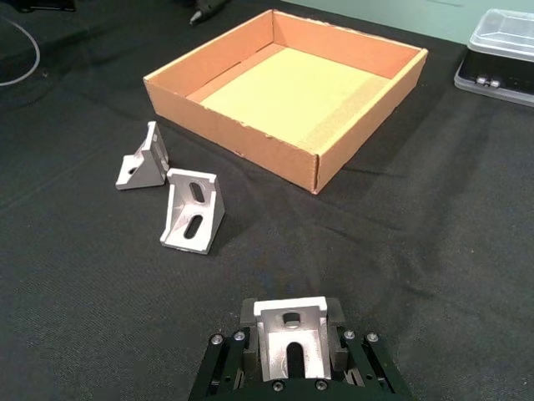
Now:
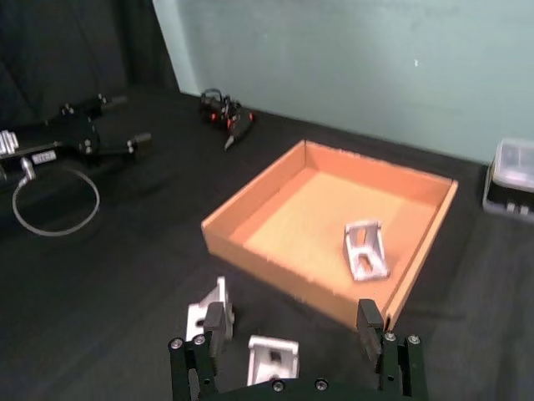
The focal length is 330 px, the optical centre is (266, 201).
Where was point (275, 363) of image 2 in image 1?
[199, 203]
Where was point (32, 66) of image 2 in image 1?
out of view
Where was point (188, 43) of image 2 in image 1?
out of view
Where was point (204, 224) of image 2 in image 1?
[147, 77]
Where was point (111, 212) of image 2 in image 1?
[60, 78]
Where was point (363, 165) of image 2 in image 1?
[331, 35]
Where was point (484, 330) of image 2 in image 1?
[422, 187]
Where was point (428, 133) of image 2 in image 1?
[424, 33]
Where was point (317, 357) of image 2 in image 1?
[246, 202]
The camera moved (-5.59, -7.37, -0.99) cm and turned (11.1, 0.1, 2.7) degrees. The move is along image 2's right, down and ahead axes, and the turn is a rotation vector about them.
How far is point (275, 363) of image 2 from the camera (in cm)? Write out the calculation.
Same point in image 1: (199, 203)
Lens distortion: small
With the camera's turn undone = (199, 203) rotated by (-11.1, -0.1, -2.7) degrees = (199, 271)
Disparity in y = 271 - 363 = -92 px
Pixels from centre = 271 - 201 = 70 px
Depth = (focal length · move down - pixels from centre · move ahead) / disparity = (330 · (-7.37) - 70 · (-0.99)) / (-92) = (-2432.1 - (-69.3)) / (-92) = -2362.8 / (-92) = 25.7 cm
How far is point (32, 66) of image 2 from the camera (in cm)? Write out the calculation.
Same point in image 1: out of view, so can't triangulate
Depth ≈ 75.7 cm
